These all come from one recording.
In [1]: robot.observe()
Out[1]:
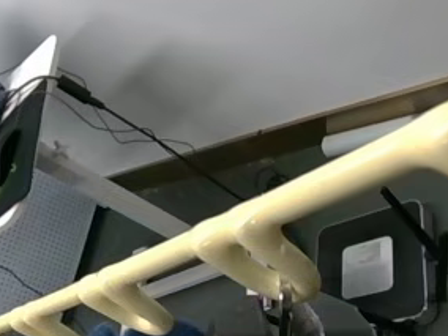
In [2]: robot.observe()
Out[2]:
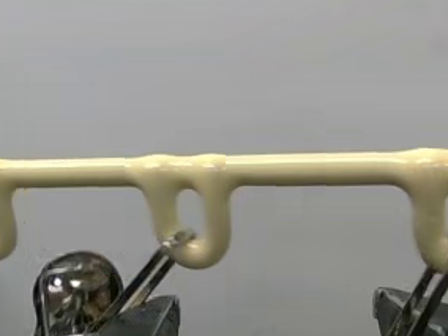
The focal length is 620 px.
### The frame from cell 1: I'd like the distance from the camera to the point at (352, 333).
0.077m

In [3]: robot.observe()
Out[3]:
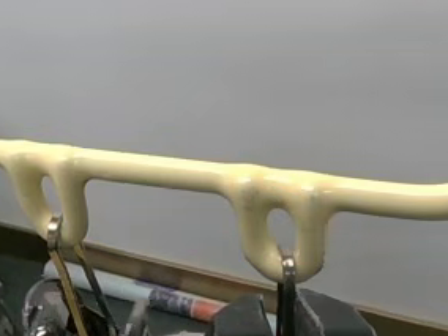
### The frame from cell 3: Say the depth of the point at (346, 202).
0.096m

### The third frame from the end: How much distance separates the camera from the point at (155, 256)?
0.103m

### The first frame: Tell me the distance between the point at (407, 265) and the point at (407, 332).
0.115m

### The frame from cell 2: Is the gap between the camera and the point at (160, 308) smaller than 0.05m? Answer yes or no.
No

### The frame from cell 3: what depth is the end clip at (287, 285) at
0.095m

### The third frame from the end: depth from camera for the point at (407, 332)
1.027m

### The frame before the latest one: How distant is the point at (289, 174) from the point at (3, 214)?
0.055m

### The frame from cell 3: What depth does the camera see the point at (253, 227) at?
0.100m

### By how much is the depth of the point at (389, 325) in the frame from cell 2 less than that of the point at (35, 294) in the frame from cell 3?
0.024m

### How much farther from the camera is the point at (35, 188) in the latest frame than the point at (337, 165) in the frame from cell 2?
0.020m

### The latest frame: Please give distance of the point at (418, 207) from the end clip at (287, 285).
0.023m

